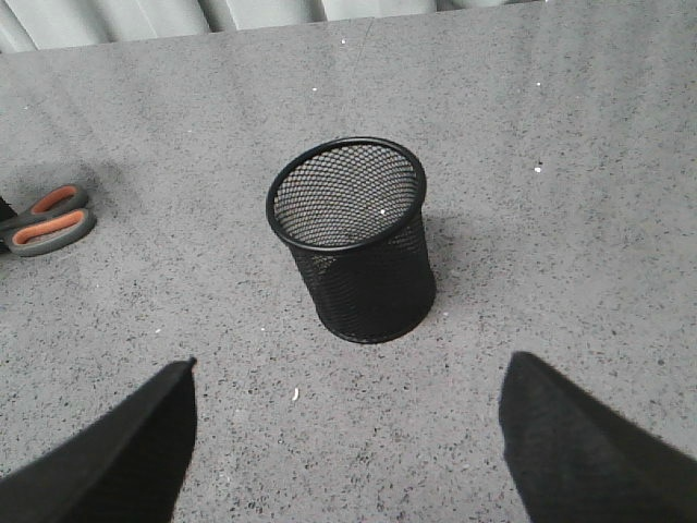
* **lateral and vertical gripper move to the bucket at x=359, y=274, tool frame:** 0.5cm to the right, 4.0cm down
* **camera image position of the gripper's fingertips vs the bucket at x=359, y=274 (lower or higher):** lower
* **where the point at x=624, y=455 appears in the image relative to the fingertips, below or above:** below
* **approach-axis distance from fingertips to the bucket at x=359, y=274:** 16.2cm
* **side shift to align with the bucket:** 0.5cm to the right
